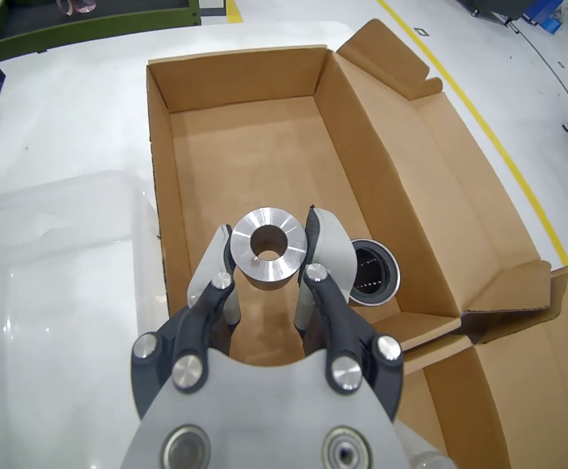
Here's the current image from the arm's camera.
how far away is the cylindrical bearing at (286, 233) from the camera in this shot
11.1 cm.
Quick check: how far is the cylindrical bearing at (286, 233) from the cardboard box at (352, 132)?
19.2 cm.
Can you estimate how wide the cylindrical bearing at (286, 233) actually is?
3.9 cm.
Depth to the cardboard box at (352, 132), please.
24.2 cm.
